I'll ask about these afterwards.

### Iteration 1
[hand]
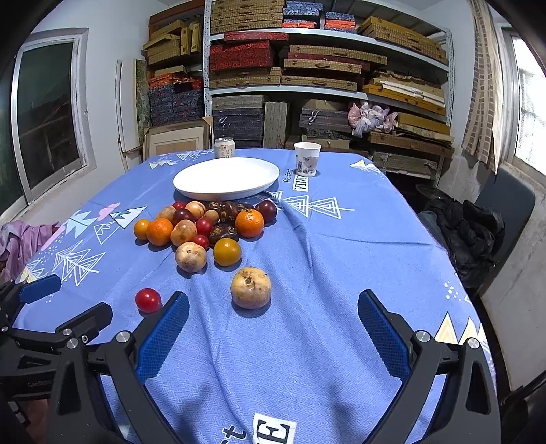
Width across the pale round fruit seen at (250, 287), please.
4.4 cm

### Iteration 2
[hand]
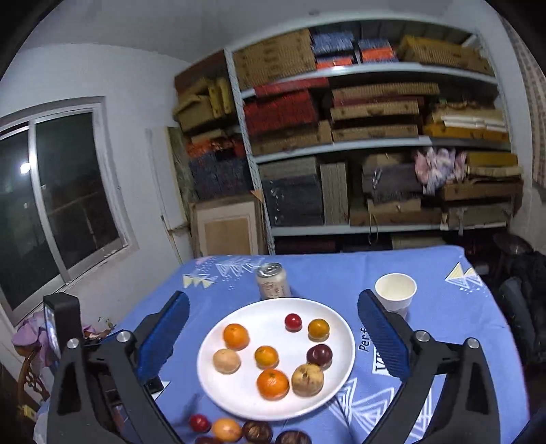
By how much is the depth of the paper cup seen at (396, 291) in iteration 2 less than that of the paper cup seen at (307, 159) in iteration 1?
21.7 cm

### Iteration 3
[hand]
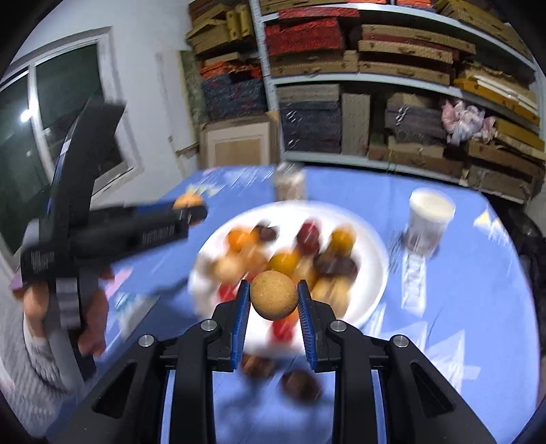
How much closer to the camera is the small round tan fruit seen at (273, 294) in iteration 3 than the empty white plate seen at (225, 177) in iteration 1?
42.2 cm
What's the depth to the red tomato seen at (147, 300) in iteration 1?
19.9 cm
